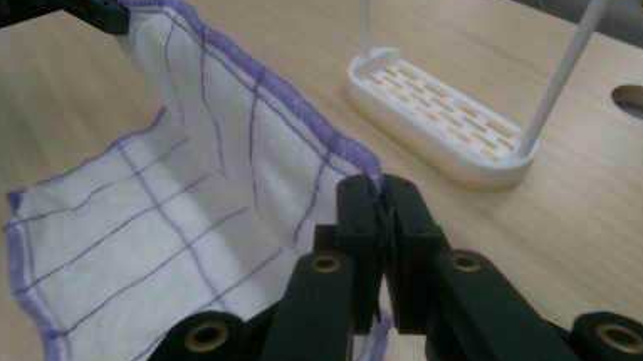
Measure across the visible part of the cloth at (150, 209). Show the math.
True span ≈ 19.6 cm
Opposite edges: (43, 341), (267, 69)
Span in pixels = √((267 − 43)² + (341 − 69)²) = 352 px
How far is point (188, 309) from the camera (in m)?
0.210
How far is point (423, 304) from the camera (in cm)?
7.6
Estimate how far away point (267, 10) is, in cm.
43.0
